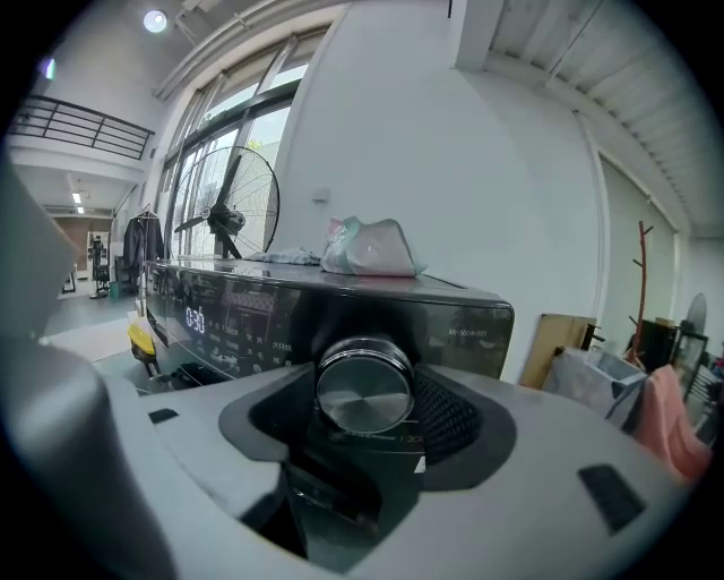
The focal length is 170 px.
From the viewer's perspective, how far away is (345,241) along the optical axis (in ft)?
0.736

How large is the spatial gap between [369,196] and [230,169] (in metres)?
0.817

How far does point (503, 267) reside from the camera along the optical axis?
82.5 centimetres

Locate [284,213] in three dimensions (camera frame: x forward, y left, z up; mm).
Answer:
(1028, 528, 483)

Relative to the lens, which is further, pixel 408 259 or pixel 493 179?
pixel 493 179

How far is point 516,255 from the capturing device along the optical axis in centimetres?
79.9

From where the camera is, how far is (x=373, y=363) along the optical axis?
0.325 ft

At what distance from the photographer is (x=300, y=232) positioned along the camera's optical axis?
1.027 m

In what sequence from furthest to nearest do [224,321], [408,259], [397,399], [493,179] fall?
1. [493,179]
2. [408,259]
3. [224,321]
4. [397,399]

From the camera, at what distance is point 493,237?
81.8cm

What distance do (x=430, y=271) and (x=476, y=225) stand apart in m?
0.378

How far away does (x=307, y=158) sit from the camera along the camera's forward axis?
952 millimetres

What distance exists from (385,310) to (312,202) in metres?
1.079

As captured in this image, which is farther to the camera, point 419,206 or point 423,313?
point 419,206

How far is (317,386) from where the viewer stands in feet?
0.337

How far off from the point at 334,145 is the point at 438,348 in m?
1.263

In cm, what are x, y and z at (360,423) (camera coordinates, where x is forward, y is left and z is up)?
(10.1, 0.2, -9.6)

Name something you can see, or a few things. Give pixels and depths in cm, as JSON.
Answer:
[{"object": "bag", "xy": [368, 249], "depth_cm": 22.8}, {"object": "black washing machine", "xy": [225, 317], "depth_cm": 12.8}, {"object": "fan", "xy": [232, 209], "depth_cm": 80.6}]
